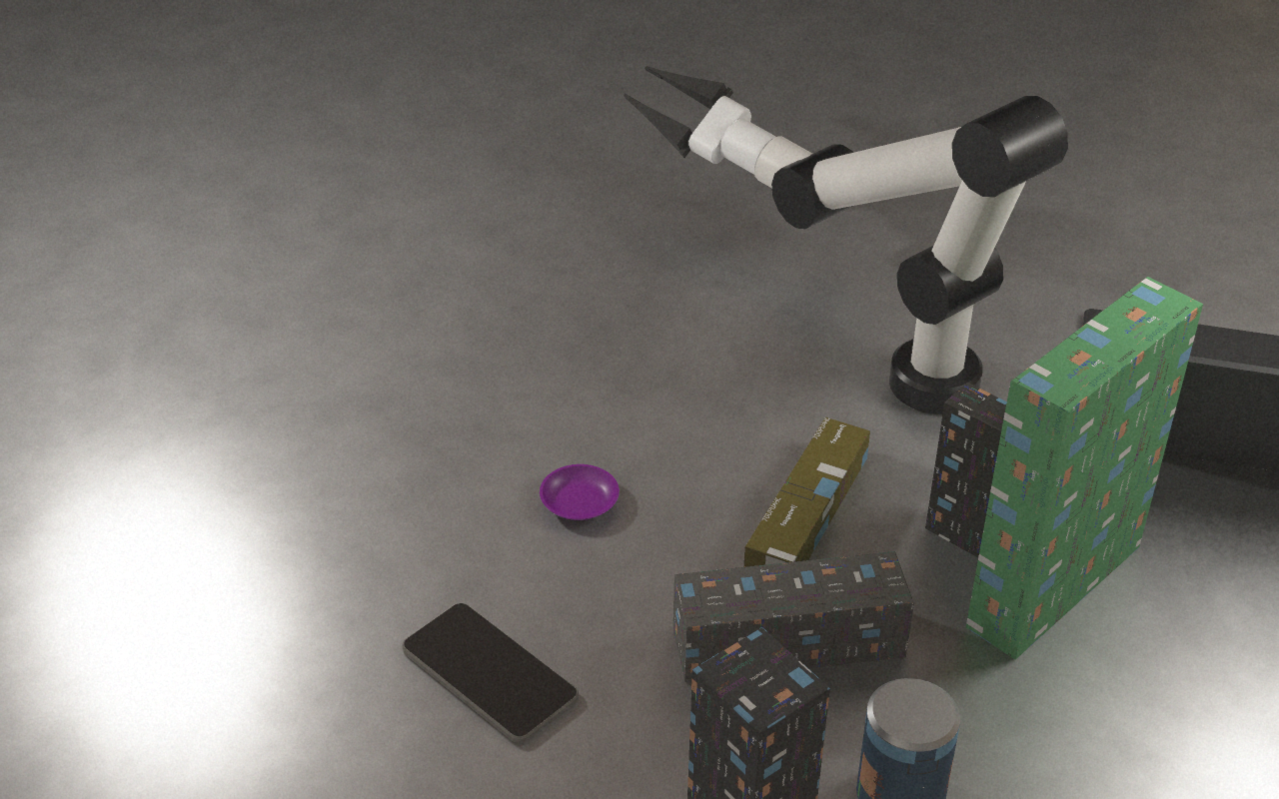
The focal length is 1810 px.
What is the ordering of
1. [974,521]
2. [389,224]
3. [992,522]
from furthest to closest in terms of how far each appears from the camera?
[389,224]
[974,521]
[992,522]

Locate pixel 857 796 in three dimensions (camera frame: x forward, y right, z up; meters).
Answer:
(1.503, 0.181, -0.330)

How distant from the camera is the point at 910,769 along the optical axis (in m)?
1.430

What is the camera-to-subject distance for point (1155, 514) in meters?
1.770

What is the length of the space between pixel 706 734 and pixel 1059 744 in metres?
0.356

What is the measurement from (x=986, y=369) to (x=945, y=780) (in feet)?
1.967

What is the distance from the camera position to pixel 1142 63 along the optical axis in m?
2.432

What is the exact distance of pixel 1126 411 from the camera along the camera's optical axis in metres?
1.531

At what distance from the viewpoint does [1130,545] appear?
171.2cm

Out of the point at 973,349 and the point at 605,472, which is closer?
the point at 605,472

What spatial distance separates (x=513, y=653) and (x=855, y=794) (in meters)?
0.329

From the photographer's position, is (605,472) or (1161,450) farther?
(605,472)

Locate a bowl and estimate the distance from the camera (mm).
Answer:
(579, 491), 1784 mm

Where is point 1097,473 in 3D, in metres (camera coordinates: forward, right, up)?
(1.551, 0.393, -0.064)

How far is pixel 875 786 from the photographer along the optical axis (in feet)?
4.799

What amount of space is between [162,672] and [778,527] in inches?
22.65

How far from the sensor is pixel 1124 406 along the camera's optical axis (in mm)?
1522

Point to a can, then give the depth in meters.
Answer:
(908, 741), 1.416 meters

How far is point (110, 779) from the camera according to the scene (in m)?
1.519
